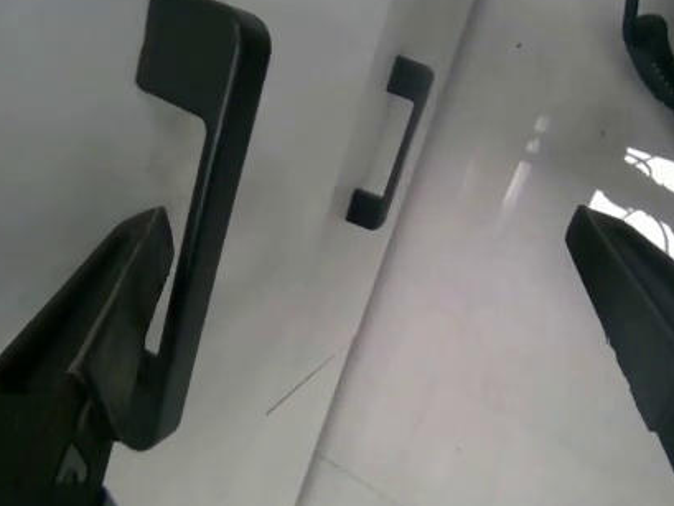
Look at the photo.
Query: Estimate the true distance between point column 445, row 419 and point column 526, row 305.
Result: About 6.0 in.
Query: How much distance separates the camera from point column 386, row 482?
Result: Depth: 24.3 in.
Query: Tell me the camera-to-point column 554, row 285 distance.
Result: It's 19.7 in away.
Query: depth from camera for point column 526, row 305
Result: Around 20.3 in.
